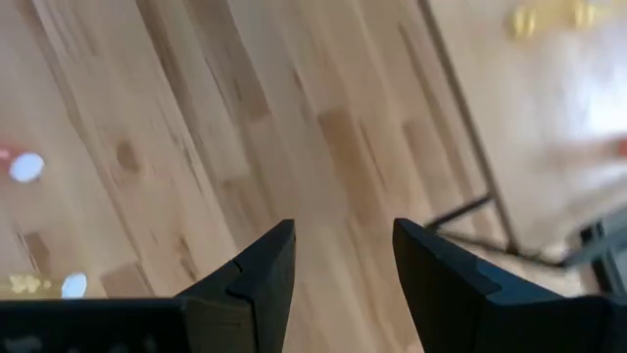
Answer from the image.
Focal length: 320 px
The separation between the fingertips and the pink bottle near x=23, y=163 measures 344 mm.
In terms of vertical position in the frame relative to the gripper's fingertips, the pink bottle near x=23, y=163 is further up.
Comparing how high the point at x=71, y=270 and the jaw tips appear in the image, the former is lower.
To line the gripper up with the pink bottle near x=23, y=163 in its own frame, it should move 289 mm left and 36 mm down.
